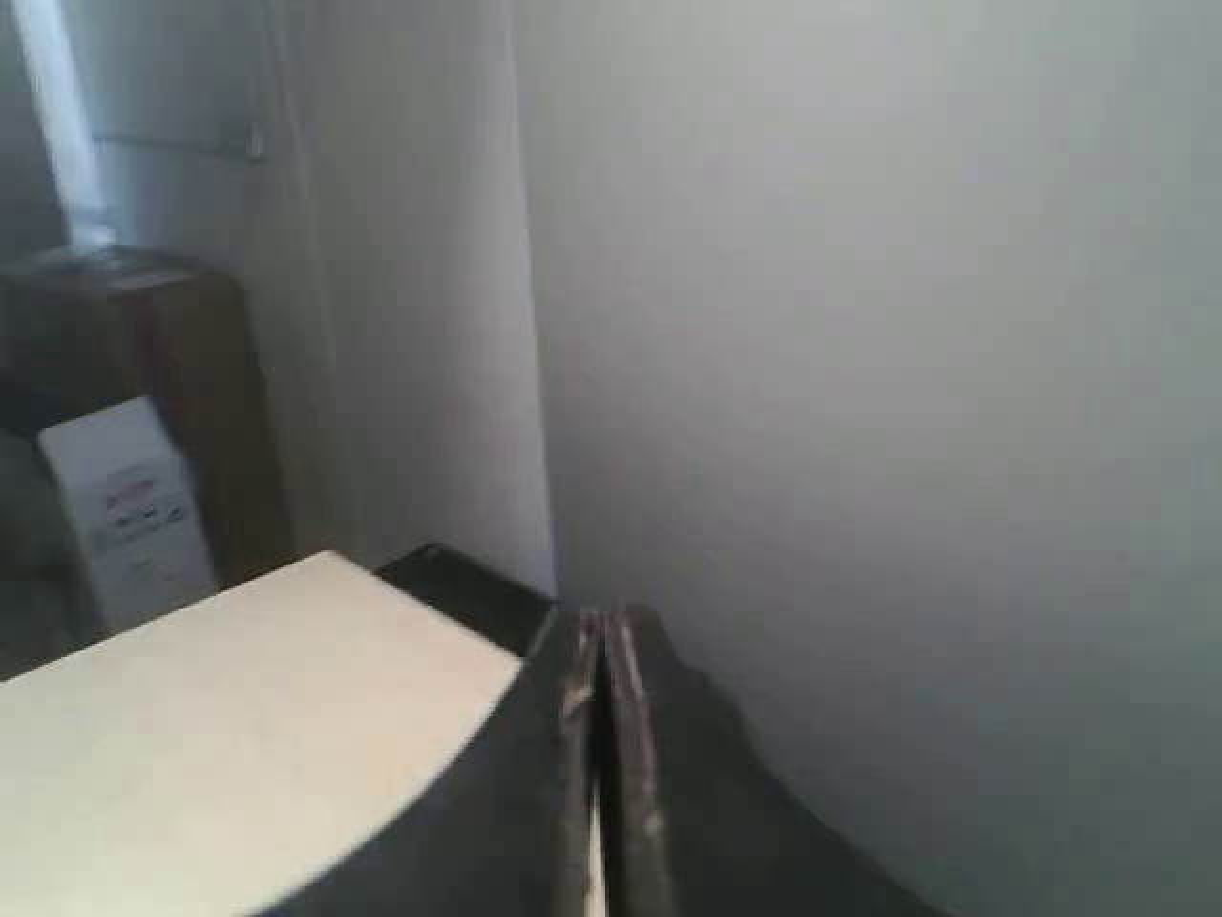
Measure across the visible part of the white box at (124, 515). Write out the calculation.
True size: about 14.9 cm
Edges: (73, 532), (193, 493)
Size in pixels = sqrt((193 - 73)^2 + (532 - 493)^2) = 126 px
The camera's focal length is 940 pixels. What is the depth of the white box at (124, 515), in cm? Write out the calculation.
Distance from the camera = focal length * true size / size in pixels = 940 * 14.9 / 126 = 111.2 cm
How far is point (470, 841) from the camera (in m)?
0.067
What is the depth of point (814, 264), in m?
0.569
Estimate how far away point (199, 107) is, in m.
1.086
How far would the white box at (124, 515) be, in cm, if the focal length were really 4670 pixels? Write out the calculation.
Distance from the camera = focal length * true size / size in pixels = 4670 * 14.9 / 126 = 552.2 cm
